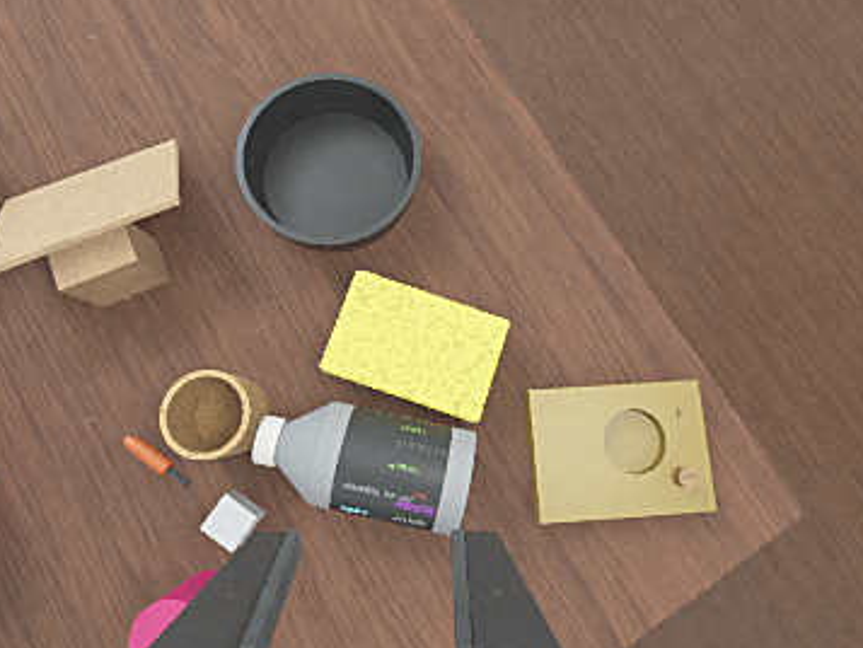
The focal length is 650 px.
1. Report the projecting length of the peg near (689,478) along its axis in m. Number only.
0.014
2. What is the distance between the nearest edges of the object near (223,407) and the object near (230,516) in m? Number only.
0.023
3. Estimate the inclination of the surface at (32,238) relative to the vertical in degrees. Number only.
49
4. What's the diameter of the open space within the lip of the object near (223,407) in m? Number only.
0.046
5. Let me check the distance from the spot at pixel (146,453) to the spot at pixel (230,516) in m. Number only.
0.074
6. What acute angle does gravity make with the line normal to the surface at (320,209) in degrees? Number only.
0
